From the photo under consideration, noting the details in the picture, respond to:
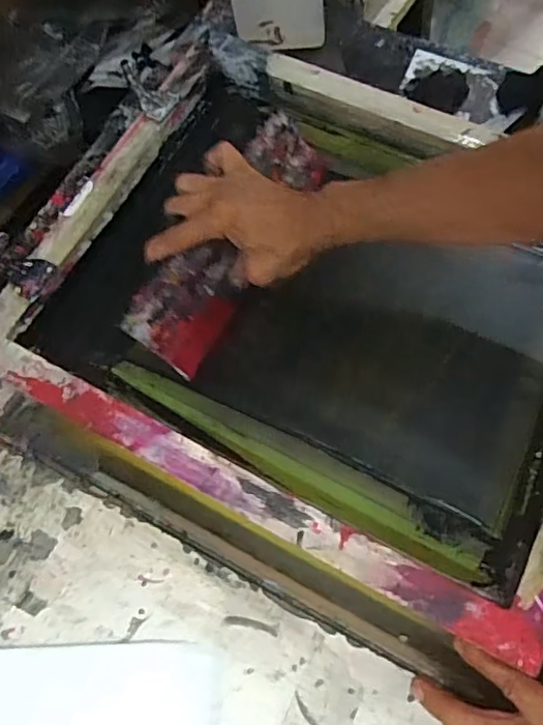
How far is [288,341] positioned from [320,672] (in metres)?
0.27

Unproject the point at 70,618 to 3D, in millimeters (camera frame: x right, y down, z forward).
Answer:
(-151, 195, 480)

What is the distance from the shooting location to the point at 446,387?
49.0 centimetres

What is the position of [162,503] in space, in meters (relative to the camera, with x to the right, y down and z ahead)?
(-0.087, 0.115, 0.501)

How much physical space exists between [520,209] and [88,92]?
1.947 feet

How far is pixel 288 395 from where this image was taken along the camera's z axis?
0.51m

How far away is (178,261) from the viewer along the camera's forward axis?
1.577 ft

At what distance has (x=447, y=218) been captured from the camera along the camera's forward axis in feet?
1.33

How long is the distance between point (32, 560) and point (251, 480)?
19.4 cm

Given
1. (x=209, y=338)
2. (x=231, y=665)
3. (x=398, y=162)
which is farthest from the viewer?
(x=398, y=162)

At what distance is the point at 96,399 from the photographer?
1.584ft

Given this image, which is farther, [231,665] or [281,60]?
[281,60]

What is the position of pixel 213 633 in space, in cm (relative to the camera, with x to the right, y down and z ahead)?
(-4.2, 20.5, 46.3)

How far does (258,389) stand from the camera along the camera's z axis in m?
0.52

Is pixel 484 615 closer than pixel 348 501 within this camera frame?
Yes

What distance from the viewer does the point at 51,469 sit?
520mm

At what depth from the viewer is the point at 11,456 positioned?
1.730ft

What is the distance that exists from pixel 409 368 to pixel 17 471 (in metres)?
0.34

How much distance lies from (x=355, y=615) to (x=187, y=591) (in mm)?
131

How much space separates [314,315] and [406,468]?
0.16 meters

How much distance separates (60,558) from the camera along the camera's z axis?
1.626 ft

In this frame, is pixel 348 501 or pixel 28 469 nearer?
pixel 348 501

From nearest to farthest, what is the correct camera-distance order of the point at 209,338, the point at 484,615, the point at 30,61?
the point at 484,615, the point at 209,338, the point at 30,61
